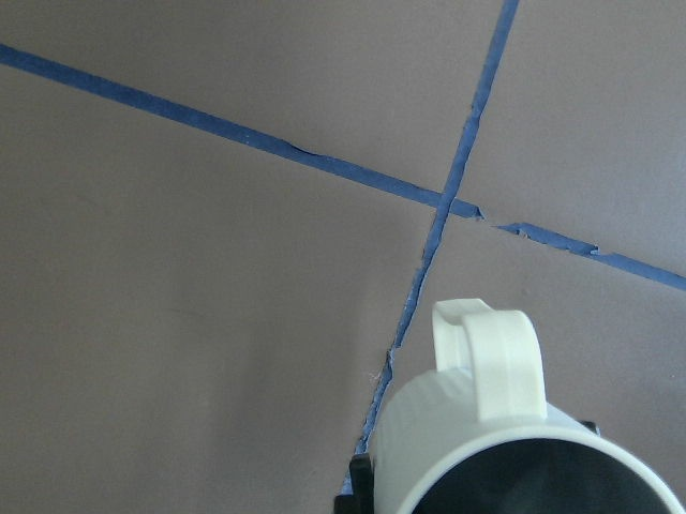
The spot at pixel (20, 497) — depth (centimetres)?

It's roughly 31 cm from the lens.

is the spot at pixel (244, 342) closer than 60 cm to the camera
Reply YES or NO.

YES

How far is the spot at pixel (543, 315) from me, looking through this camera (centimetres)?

36 cm from the camera.

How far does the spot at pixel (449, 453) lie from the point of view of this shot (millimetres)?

It's about 133 mm away.

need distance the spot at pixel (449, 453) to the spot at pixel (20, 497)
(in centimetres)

Around 31 cm, point to point.

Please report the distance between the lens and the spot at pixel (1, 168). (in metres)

Roughly 0.28 m.

